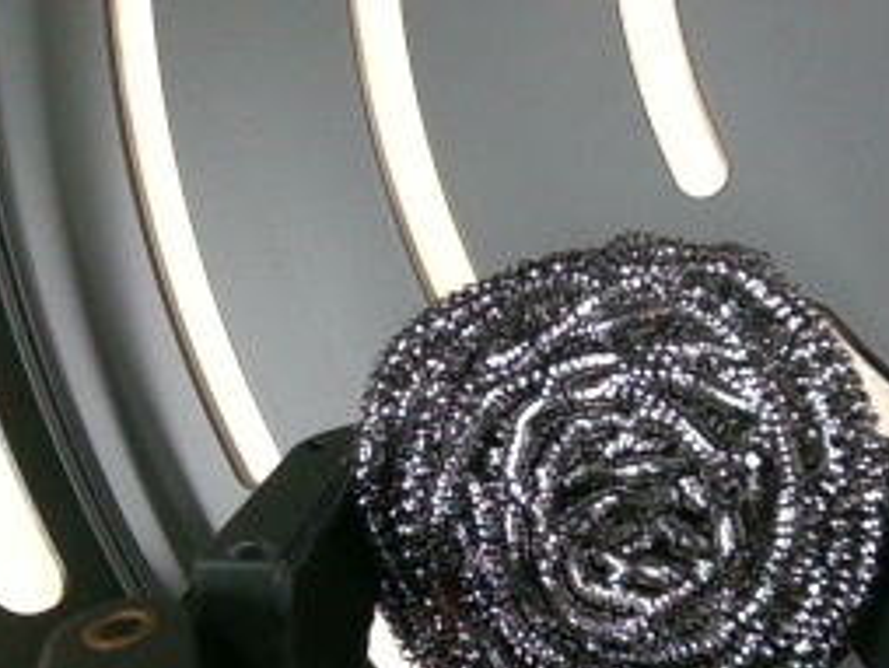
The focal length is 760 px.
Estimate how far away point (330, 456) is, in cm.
8.7
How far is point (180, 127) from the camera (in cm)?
12.2
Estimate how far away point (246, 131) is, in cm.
12.0
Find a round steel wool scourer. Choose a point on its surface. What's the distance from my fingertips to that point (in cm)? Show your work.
Where the fingertips would meet: at (587, 463), depth ≈ 11.2 cm
Round steel wool scourer: at (624, 487), depth ≈ 6.2 cm
Ahead = object depth − fingertip depth = 6.2 − 11.2 = -5.0 cm
Right of the fingertips ≈ -0.1 cm
Down from the fingertips ≈ -0.1 cm
Distance = √(ahead² + right² + down²) = √((-5.0)² + (-0.1)² + (-0.1)²) = 5.0 cm
